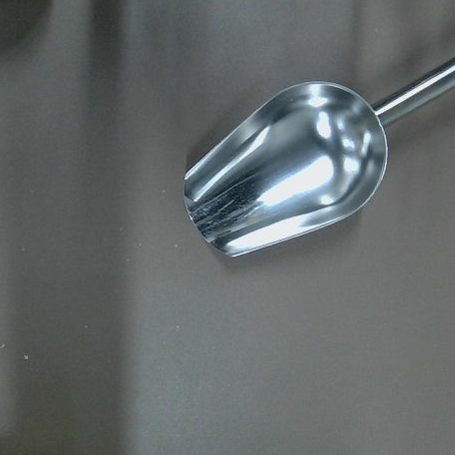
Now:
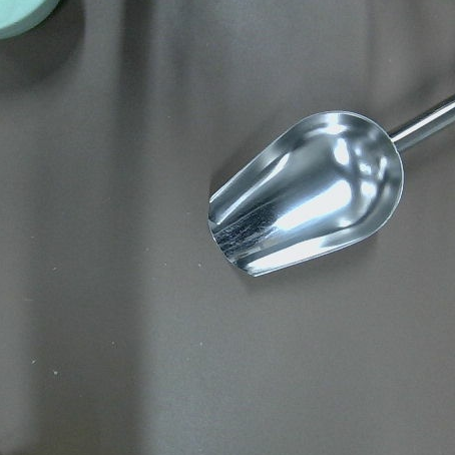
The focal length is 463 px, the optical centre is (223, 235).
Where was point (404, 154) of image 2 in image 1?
[388, 129]
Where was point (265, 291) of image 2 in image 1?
[244, 272]
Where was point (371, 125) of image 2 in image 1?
[354, 98]
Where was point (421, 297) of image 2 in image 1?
[405, 278]
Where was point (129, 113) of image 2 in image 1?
[100, 85]
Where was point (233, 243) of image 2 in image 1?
[210, 222]
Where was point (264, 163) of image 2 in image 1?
[242, 137]
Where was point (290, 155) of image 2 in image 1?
[269, 129]
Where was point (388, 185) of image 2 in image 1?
[371, 161]
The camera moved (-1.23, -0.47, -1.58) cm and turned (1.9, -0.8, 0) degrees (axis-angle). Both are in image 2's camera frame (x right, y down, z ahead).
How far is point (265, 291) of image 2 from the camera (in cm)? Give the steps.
Same point in image 1: (244, 272)
Lens distortion: small
With the camera's turn undone = (244, 272) rotated by (-1.9, 0.8, 0) degrees = (251, 288)
Parallax in x = 251 - 265 = -14 px
Pixels from centre = 251 - 223 = 28 px
Depth = (focal length * move right - pixels from centre * move ahead) / parallax = (463 * (-1.23) - 28 * (-1.58)) / (-14) = (-569.49 - (-44.24)) / (-14) = -525.25 / (-14) = 37.5 cm
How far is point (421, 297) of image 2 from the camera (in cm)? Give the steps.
Same point in image 1: (405, 278)
Lens distortion: small
With the camera's turn undone = (405, 278) rotated by (-1.9, 0.8, 0) degrees = (413, 294)
Parallax in x = 413 - 421 = -8 px, too small to triangulate
Depth by eye: about 38.3 cm
